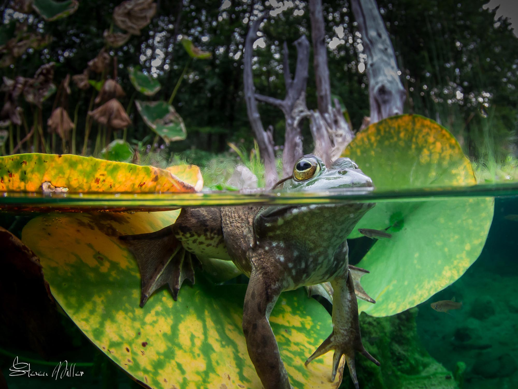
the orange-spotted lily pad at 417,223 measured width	8.3 inches
